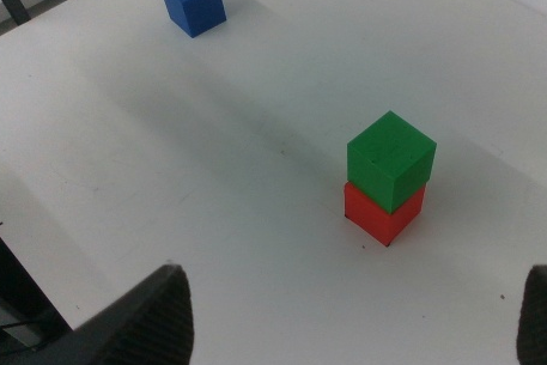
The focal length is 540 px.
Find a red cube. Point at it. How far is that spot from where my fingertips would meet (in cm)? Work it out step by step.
Where the fingertips would meet: at (352, 312), depth ≈ 11.9 cm
Red cube: at (381, 214), depth ≈ 44.7 cm
Ahead = object depth - fingertip depth = 44.7 - 11.9 = 32.8 cm
Right of the fingertips ≈ 4.4 cm
Down from the fingertips ≈ 0.8 cm
Total distance = √(ahead² + right² + down²) = √(32.8² + 4.4² + 0.8²) = 33.1 cm
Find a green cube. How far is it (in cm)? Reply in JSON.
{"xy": [390, 158], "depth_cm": 40.6}
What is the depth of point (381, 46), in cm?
63.2
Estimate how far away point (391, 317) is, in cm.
43.7
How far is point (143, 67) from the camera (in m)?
0.620
